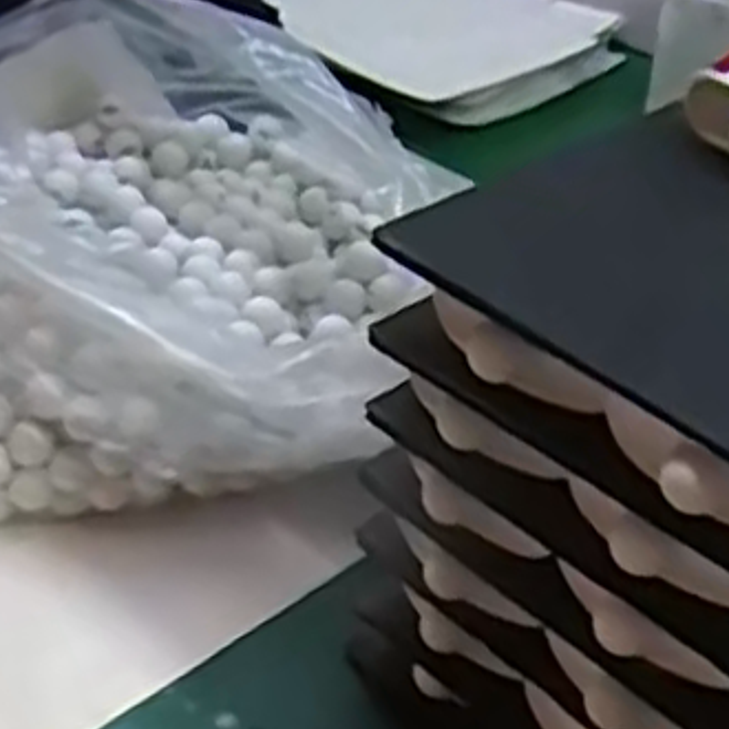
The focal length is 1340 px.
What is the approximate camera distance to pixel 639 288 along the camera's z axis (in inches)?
13.13

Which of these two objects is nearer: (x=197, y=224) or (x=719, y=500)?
(x=719, y=500)

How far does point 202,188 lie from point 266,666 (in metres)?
0.232

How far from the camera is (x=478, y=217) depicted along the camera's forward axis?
0.348m

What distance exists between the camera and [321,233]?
575 millimetres

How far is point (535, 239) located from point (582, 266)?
0.046 feet

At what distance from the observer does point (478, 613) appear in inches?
14.91

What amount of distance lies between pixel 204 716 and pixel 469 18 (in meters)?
0.539

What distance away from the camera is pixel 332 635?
1.467 feet

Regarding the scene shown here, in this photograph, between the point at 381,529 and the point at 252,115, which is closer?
the point at 381,529

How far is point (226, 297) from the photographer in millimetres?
505

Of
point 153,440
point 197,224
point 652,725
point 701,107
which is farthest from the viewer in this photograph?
point 197,224

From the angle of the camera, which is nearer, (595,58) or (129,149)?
(129,149)

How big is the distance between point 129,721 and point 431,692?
0.313 feet

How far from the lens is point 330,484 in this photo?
0.491 m

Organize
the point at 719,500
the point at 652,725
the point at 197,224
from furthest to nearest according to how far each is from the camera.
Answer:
the point at 197,224 → the point at 652,725 → the point at 719,500

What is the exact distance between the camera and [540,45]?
2.643ft

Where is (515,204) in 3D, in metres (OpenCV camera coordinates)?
(0.039, -0.042, 0.354)

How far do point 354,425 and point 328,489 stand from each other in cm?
3.4

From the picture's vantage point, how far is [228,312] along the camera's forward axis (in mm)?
494

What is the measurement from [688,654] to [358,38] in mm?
549

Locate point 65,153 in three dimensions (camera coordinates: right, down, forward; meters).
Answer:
(-0.131, -0.092, 0.588)

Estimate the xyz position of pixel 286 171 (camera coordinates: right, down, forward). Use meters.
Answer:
(-0.034, -0.084, 0.590)
